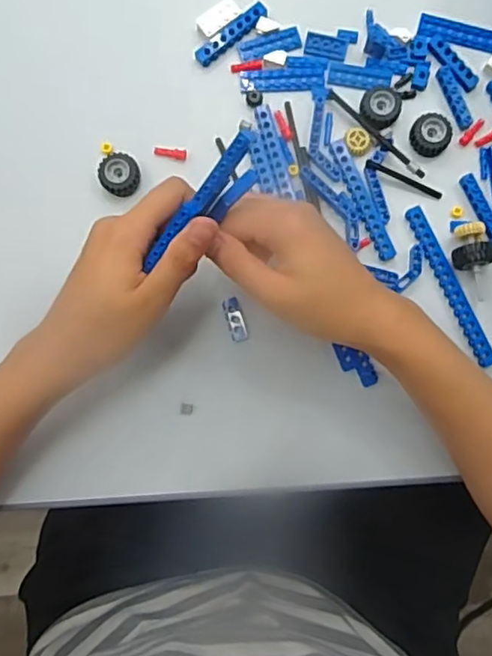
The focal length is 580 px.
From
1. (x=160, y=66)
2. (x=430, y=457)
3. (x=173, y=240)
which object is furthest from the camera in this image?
(x=160, y=66)

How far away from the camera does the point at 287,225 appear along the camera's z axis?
0.346m

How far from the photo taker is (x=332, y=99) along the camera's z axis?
44.0 centimetres

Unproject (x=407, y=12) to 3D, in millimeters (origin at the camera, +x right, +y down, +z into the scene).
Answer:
(123, -240, 448)

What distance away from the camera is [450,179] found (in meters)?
0.434

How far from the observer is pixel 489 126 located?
1.434ft

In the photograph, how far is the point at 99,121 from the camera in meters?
0.475

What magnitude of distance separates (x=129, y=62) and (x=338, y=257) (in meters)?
0.247

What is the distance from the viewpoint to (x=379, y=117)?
0.432m

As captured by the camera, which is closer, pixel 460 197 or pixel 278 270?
pixel 278 270

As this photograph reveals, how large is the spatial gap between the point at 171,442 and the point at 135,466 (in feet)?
0.100

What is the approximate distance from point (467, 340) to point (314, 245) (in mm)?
154

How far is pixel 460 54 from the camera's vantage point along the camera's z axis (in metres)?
0.441

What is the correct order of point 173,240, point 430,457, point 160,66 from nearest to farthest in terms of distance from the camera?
point 173,240 < point 430,457 < point 160,66

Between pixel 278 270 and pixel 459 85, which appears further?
pixel 459 85

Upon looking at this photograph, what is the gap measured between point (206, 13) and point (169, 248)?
0.754 feet

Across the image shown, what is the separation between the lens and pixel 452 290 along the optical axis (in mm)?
421

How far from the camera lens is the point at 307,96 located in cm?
44.2

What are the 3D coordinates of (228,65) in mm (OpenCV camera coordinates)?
(-13, -198, 447)

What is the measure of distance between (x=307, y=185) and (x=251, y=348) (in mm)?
127

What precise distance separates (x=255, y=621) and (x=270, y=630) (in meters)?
0.013

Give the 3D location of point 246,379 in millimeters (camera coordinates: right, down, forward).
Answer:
(1, 38, 429)

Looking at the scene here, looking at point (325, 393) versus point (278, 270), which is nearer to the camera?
point (278, 270)
